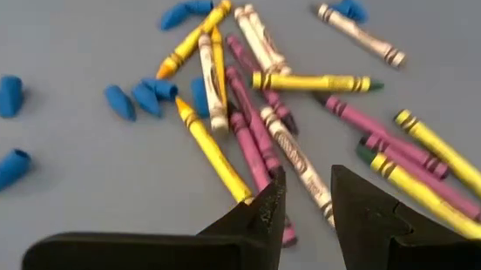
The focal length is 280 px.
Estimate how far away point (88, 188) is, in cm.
14.8
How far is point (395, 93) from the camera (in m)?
0.189
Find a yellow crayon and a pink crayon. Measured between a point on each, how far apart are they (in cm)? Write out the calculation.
Yellow crayon: at (236, 186), depth ≈ 14.4 cm
Pink crayon: at (345, 111), depth ≈ 17.3 cm
Offset in the image plane ≈ 7.4 cm
Depth offset = 17.3 - 14.4 = 2.9 cm
Total distance = sqrt(offset in the image plane^2 + depth offset^2) = sqrt(7.4^2 + 2.9^2) = 7.9 cm
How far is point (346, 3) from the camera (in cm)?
22.8
